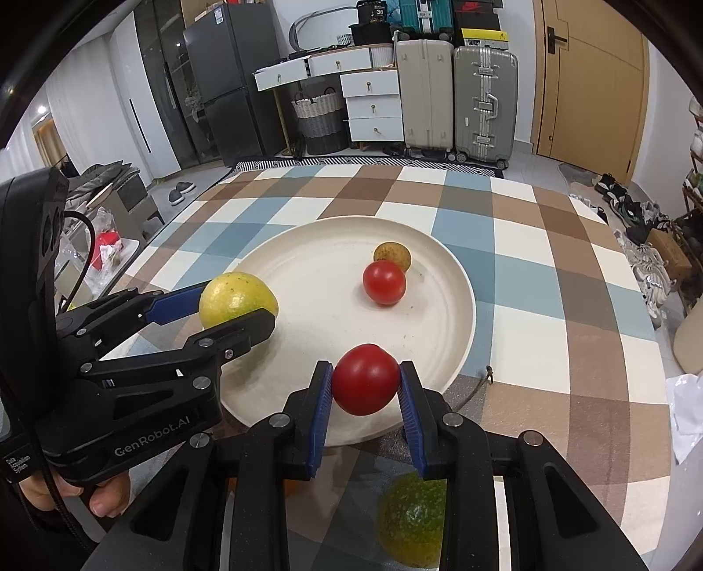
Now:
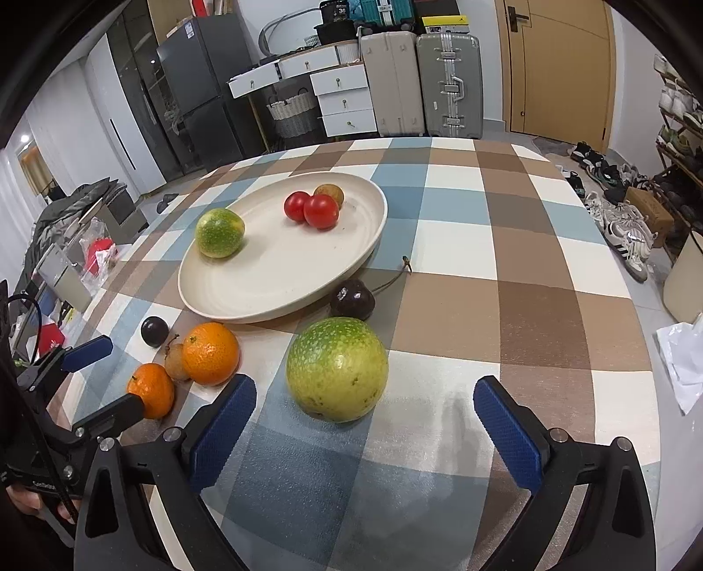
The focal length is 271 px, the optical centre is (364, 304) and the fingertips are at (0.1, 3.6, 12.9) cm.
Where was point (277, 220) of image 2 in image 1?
[323, 276]
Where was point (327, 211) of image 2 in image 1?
[394, 286]
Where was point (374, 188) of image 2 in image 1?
[453, 262]
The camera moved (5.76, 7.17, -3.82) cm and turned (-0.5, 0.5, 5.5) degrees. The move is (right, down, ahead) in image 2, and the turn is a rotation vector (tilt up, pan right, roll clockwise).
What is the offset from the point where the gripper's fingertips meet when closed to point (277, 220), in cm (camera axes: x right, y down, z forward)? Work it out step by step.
Match in image 1: (323, 276)
Lens distortion: too large to triangulate
Depth by eye ≈ 29.0 cm
Right of the camera ≈ -10.0 cm
Down from the camera ≈ -9.6 cm
From the fingertips = (right, down, depth) − fingertips = (-10.0, -9.6, 29.0) − (0.1, 3.6, 12.9) = (-10.1, -13.2, 16.1) cm
Would closing now pinch that exact spot? no
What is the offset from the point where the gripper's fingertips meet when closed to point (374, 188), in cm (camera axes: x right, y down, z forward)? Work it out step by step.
Match in image 1: (453, 262)
Lens distortion: small
Without the rotation = (453, 262) rotated by (0.5, -0.5, -5.5) degrees = (446, 251)
Shift in x = 446 − 374 = 72 px
Pixels from centre = 446 − 364 = 82 px
Depth = (focal length × move right − pixels from centre × move ahead) ÷ shift = (271 × 5.76 − 82 × (-3.82)) ÷ 72 = (1560.96 − (-313.24)) ÷ 72 = 1874.2 ÷ 72 = 26.0 cm
Right of the camera ≈ 1.0 cm
Down from the camera ≈ -11.9 cm
From the fingertips = (right, down, depth) − fingertips = (1.0, -11.9, 26.0) − (0.1, 3.6, 12.9) = (0.9, -15.5, 13.1) cm
Would closing now pinch that exact spot? no
